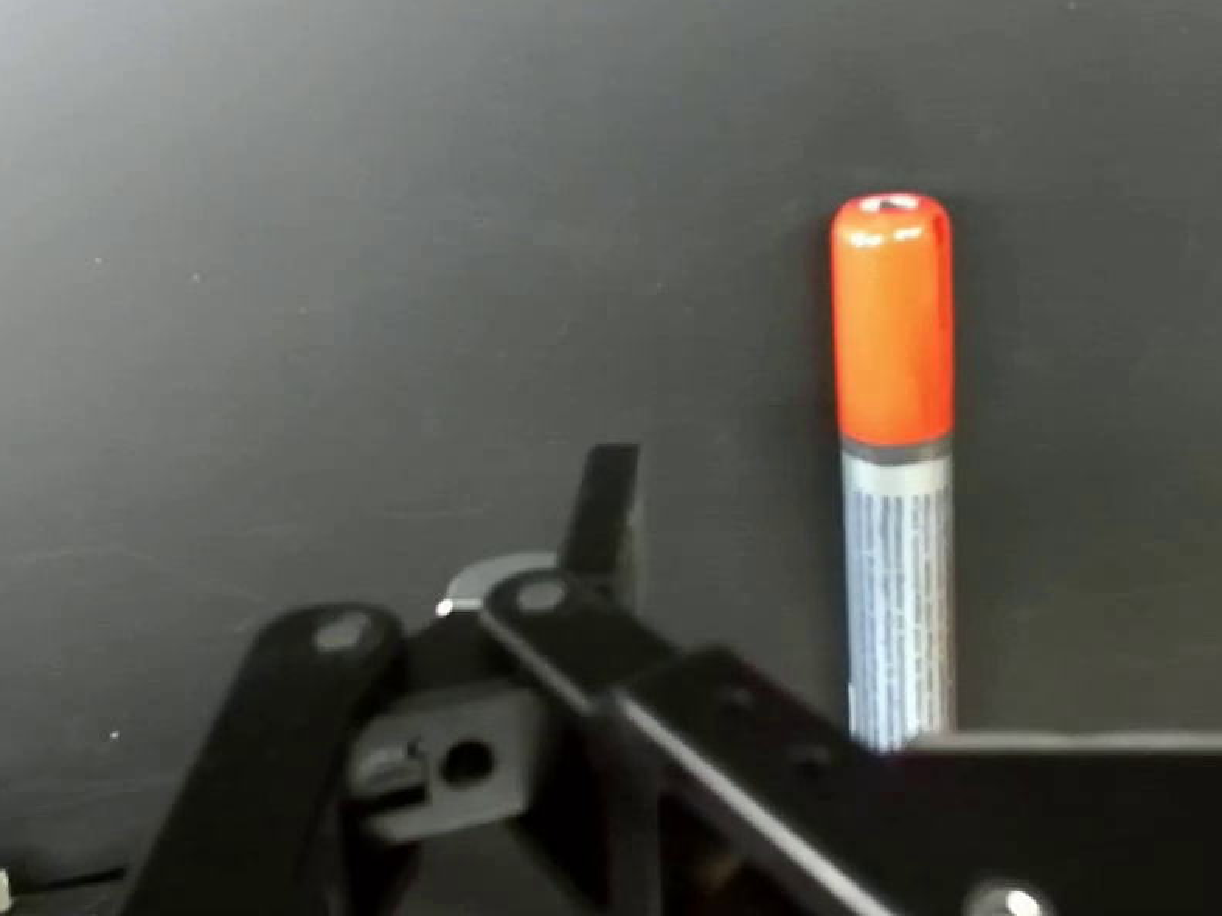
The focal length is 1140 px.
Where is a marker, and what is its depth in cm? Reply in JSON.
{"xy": [893, 230], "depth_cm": 17.2}
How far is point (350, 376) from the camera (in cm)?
18.8
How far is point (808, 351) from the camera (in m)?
0.189
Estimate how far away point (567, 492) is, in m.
0.196
